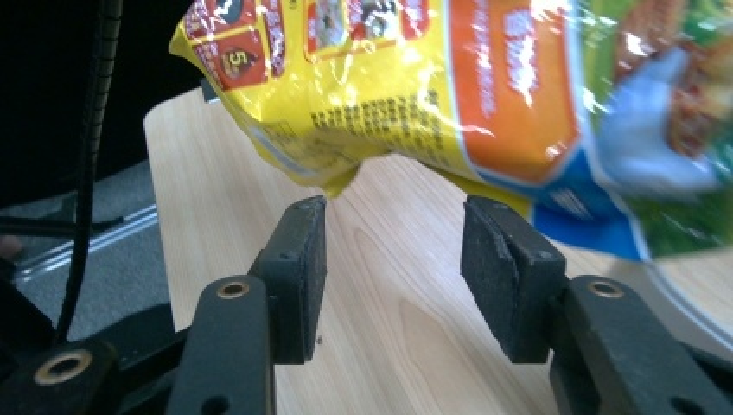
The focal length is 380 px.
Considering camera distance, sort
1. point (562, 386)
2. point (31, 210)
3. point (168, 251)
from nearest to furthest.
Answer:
point (562, 386)
point (168, 251)
point (31, 210)

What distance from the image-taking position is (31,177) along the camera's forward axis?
1134 mm

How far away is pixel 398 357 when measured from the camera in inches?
7.65

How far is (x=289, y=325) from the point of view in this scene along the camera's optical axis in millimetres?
75

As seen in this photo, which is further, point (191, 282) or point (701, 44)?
point (191, 282)

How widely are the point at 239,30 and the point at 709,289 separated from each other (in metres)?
0.247

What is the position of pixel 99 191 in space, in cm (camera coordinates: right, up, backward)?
(-94.4, 5.7, -132.2)

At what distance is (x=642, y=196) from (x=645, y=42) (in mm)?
36

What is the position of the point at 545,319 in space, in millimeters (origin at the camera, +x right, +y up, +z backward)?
(35, -22, -73)

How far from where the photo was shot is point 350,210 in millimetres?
261

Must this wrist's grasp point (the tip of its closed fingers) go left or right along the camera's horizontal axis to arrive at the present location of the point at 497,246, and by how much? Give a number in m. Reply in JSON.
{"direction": "right", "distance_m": 0.019}

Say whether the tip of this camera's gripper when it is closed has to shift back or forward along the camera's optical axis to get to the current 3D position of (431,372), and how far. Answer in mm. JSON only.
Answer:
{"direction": "forward", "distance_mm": 75}

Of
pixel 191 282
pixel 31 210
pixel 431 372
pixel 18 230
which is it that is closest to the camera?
pixel 431 372

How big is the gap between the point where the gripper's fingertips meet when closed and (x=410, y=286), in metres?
0.114

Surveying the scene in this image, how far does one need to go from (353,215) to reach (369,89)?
155mm

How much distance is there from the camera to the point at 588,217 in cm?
10.6

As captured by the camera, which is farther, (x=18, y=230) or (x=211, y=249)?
(x=18, y=230)

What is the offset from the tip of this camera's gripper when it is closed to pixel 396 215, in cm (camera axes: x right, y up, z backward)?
(1.2, 0.1, -13.9)

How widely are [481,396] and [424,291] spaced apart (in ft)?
0.197

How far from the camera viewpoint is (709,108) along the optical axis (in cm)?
8.1

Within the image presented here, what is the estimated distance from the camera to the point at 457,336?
0.643 feet

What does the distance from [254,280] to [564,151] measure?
0.079m

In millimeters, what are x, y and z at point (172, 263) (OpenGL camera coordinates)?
(-134, -39, -259)

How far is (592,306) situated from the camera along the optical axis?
62 mm

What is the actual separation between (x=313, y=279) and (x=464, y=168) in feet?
0.178

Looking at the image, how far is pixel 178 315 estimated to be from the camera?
0.765ft

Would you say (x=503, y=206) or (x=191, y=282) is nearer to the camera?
(x=503, y=206)
